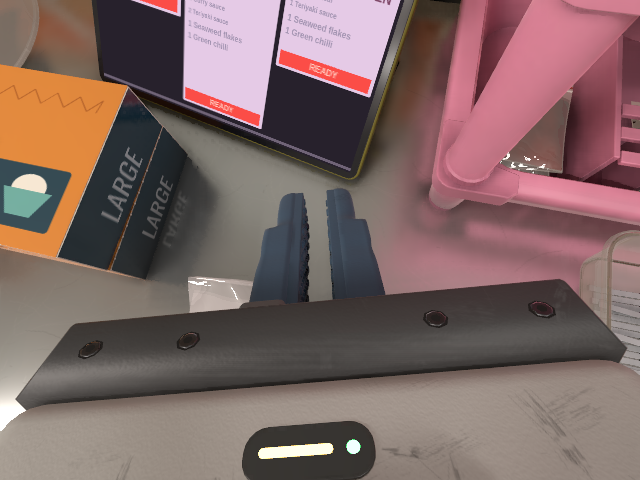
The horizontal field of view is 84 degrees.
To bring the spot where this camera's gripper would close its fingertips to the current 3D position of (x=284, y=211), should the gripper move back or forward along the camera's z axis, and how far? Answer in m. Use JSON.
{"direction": "back", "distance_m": 0.020}

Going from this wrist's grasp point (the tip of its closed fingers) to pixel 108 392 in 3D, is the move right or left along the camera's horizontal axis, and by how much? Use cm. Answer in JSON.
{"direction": "left", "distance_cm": 3.7}

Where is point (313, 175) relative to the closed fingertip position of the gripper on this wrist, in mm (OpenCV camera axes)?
(-5, -44, 155)

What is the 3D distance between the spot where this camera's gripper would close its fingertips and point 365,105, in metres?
0.145

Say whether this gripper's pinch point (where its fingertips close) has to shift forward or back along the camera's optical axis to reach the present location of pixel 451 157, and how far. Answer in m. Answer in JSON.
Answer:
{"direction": "forward", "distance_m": 0.070}

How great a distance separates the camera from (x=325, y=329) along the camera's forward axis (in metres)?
0.071

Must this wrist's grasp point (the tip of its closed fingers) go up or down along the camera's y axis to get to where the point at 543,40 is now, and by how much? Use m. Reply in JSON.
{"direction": "up", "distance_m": 0.059}

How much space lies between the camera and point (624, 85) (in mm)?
315

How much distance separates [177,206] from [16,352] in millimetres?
178

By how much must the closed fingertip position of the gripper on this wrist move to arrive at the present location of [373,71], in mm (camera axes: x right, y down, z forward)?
(40, -109, 95)

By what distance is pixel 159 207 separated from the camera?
0.994 ft

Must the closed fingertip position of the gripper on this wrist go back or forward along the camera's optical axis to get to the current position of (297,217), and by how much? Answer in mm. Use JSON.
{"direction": "back", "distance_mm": 25}

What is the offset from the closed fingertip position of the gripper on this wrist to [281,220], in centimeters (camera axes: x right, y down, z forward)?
(-1.4, 0.6, -2.5)

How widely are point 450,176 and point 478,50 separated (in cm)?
11.0

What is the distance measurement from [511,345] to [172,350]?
0.065 metres

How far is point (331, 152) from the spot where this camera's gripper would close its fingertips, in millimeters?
149

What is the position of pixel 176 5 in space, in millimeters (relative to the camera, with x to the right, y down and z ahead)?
(-116, -190, 286)

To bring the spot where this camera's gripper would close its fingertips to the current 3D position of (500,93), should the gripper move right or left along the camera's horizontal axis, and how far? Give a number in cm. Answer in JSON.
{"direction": "right", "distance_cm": 8.4}

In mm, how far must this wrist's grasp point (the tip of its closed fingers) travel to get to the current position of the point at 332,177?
159

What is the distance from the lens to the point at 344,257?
0.112 meters
